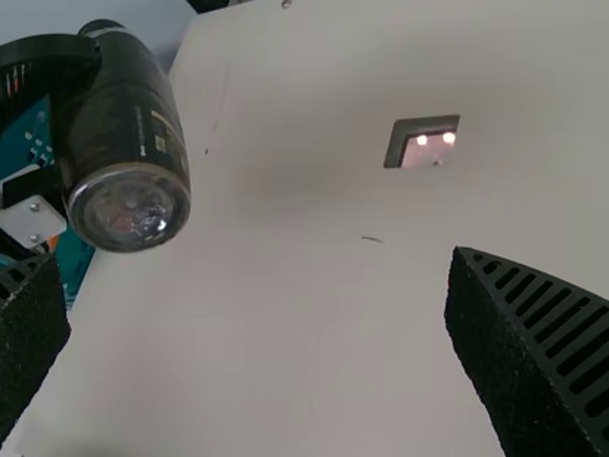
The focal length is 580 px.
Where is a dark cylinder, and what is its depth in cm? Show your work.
Pixel: (115, 127)
Edges: (55, 148), (178, 123)
Size in the image = sqrt((178 - 55)**2 + (148 - 123)**2) = 126 px
Actual size ~ 6.5 cm
Distance = focal length * actual size / size in the image = 580 * 6.5 / 126 = 29.9 cm
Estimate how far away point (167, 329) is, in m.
0.59
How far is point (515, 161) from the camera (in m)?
0.45
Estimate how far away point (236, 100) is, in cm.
67.4
